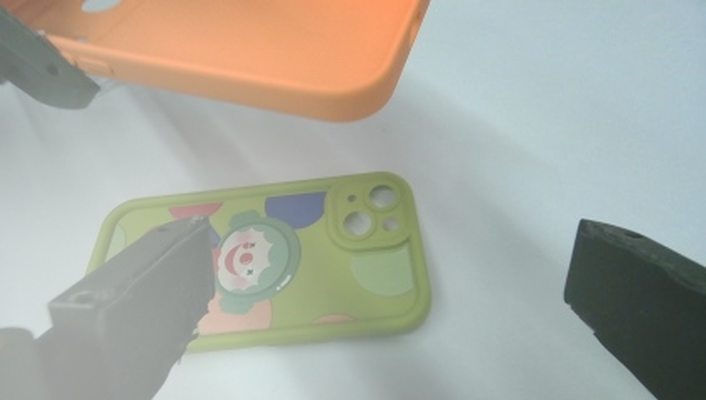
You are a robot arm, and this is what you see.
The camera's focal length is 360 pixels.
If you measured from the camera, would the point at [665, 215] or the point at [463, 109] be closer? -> The point at [665, 215].
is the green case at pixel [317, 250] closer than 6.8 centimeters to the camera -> No.
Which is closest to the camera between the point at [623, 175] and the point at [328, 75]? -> The point at [328, 75].
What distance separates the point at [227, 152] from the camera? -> 21 centimeters.
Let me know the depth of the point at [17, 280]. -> 18 centimeters.
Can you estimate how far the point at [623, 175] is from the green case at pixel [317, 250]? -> 16 centimeters.
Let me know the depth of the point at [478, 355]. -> 14 centimeters.
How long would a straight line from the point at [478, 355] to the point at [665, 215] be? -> 11 centimeters.
